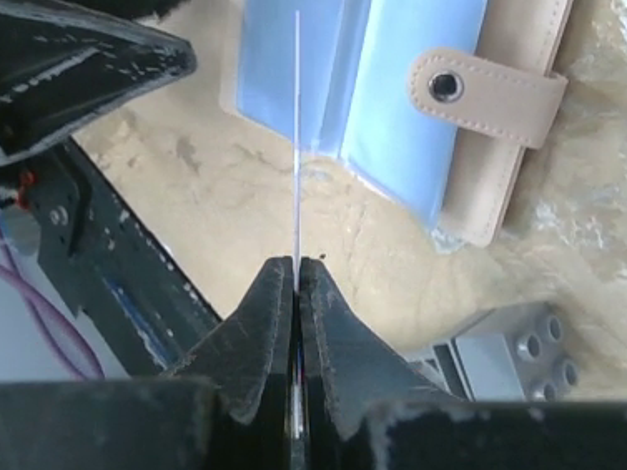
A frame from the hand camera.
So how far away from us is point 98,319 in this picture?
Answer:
The camera is 465 millimeters from point 98,319.
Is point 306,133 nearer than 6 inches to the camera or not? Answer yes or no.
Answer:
No
